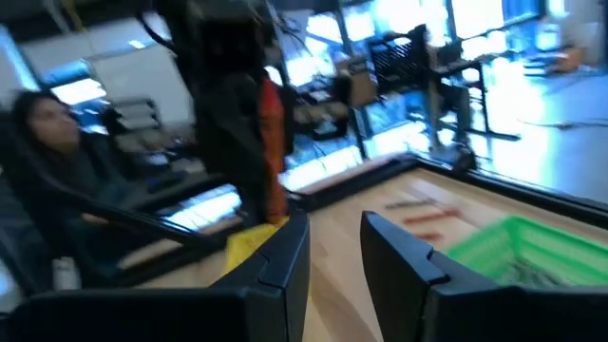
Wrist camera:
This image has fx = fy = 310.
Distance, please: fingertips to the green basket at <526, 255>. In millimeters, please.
361

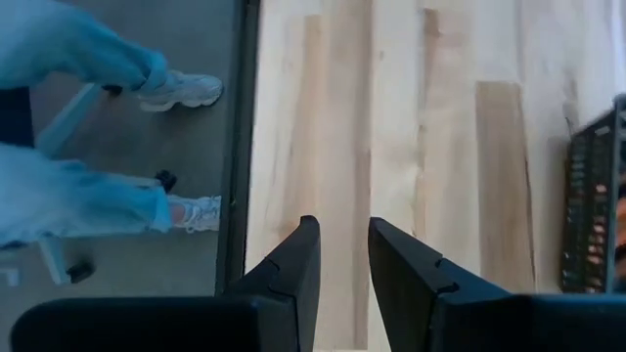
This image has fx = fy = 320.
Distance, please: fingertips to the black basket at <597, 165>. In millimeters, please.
218

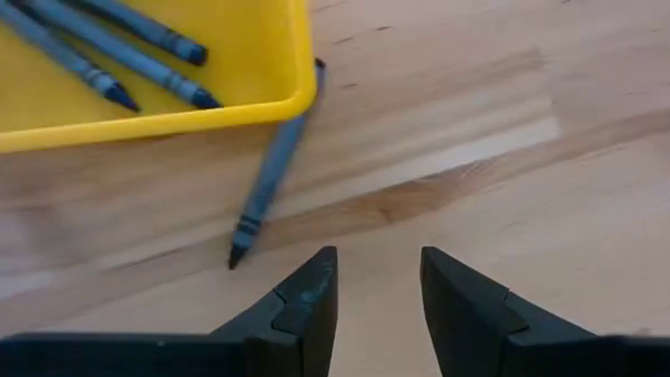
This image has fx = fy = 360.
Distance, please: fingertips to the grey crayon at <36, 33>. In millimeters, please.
151

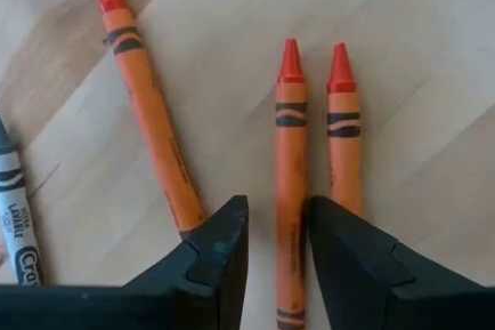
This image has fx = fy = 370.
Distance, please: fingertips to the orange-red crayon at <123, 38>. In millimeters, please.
68

